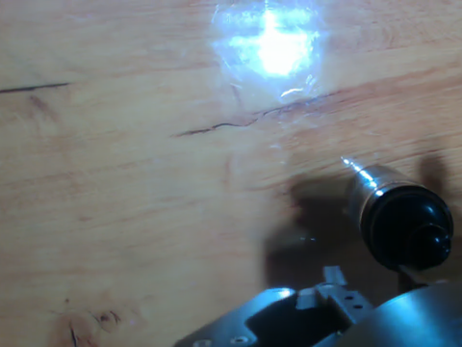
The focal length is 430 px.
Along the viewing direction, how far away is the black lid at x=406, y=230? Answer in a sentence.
The black lid at x=406, y=230 appears at a camera distance of 29.2 cm.
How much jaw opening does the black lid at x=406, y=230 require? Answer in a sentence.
The black lid at x=406, y=230 is approximately 6.4 cm in width.
